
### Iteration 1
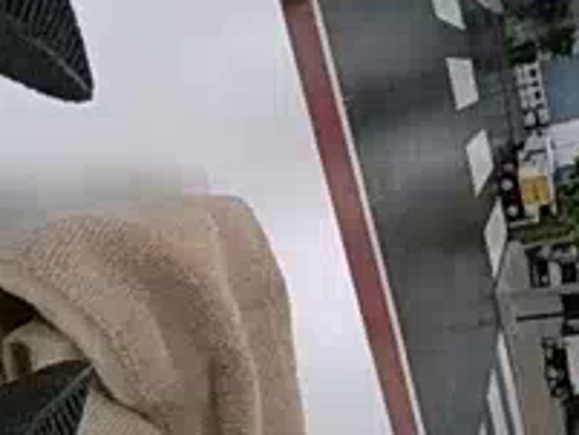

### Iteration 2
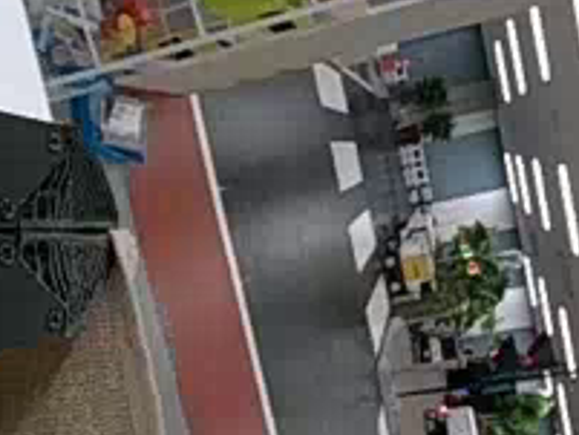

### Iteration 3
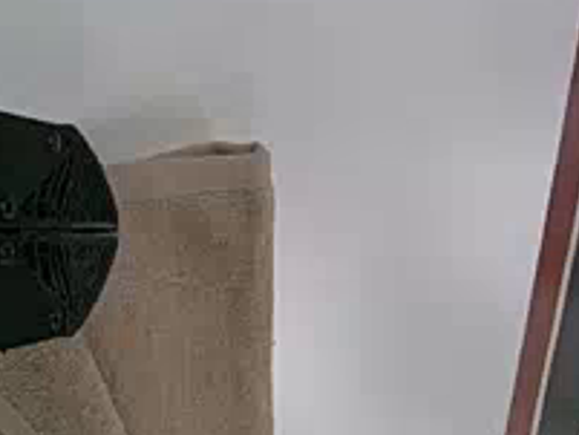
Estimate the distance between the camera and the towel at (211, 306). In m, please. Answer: 0.29m.
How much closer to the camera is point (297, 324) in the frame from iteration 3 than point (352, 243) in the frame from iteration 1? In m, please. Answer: 2.56m.
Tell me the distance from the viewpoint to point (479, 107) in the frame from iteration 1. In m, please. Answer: 7.80m.
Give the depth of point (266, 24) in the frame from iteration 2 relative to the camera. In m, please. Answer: 1.43m.
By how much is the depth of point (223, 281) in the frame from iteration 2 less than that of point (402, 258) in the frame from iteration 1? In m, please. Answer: 0.55m.
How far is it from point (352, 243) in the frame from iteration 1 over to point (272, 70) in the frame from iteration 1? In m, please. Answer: 2.48m.
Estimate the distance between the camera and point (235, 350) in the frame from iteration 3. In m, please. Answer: 0.30m.
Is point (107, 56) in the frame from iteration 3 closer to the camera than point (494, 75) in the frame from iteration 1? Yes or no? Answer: Yes.
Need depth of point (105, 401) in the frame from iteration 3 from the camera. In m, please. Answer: 0.26m.
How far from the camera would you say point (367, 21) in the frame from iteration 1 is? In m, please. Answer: 3.87m.
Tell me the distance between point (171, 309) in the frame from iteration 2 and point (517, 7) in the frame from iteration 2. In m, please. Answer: 1.86m.
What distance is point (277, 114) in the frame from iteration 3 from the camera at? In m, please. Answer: 0.31m.
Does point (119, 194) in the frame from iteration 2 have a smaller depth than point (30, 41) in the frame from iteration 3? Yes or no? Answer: No.
